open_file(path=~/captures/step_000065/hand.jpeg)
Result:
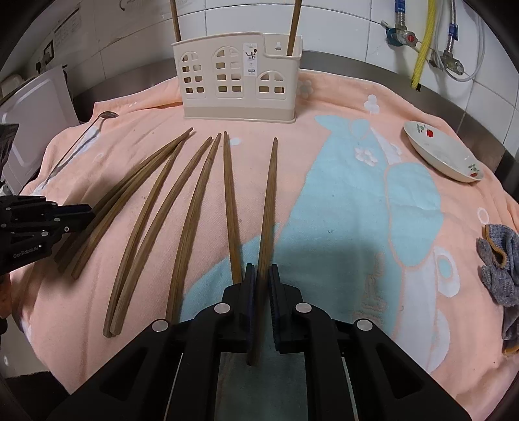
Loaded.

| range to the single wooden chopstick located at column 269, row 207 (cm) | 16.3 |
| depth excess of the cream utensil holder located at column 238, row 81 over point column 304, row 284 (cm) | 10.9 |
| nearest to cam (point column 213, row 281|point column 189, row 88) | point column 213, row 281 |
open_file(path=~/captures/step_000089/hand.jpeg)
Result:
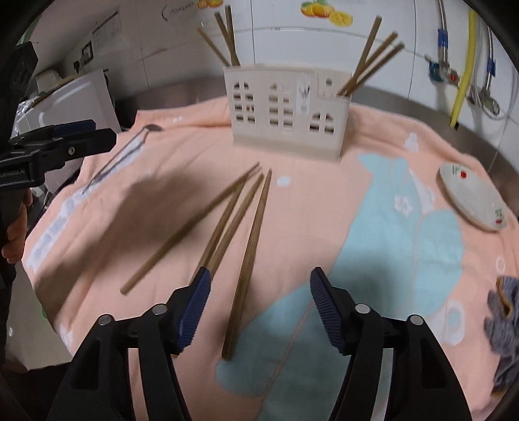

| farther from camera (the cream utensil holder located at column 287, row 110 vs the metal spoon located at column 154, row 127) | metal spoon |
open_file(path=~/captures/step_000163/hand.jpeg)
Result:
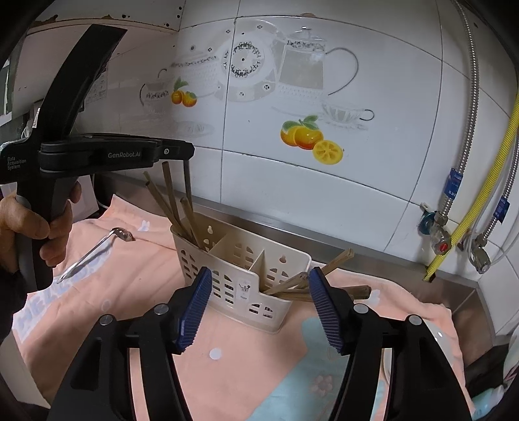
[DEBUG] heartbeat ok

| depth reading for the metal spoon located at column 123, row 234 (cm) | 39.5 |
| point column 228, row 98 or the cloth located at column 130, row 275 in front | point column 228, row 98 |
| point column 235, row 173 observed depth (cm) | 34.8 |
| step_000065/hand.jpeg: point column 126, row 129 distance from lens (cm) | 29.1 |
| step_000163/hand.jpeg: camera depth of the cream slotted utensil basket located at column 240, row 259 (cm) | 31.4 |
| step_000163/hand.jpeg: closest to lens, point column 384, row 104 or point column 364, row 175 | point column 384, row 104 |
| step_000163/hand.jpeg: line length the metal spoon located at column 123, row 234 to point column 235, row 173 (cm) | 30.8 |
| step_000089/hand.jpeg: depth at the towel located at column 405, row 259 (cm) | 16.8 |
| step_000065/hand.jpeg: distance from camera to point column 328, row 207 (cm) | 16.5 |
